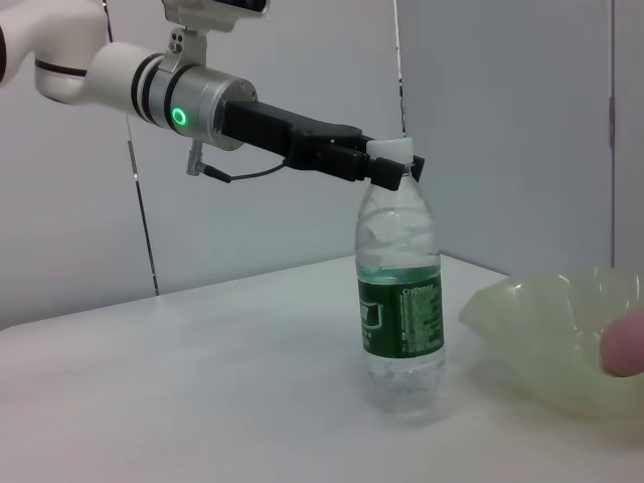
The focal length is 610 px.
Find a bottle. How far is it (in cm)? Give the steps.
Pixel: (396, 251)
Edge pixels: (388, 141), (411, 415)
Size in pixels = √((411 − 388)² + (415 − 141)²) = 275 px
True size ≈ 20.6 cm
Distance from the camera = focal length × true size / size in pixels = 610 × 20.6 / 275 = 45.7 cm
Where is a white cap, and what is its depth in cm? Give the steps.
Pixel: (396, 150)
Edge pixels: (366, 151), (413, 151)
Size in pixels = 413 − 366 = 47 px
True size ≈ 3.3 cm
Distance from the camera = focal length × true size / size in pixels = 610 × 3.3 / 47 = 42.8 cm
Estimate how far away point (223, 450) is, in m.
0.437
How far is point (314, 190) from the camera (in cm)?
90.5
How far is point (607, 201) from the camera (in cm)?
59.7
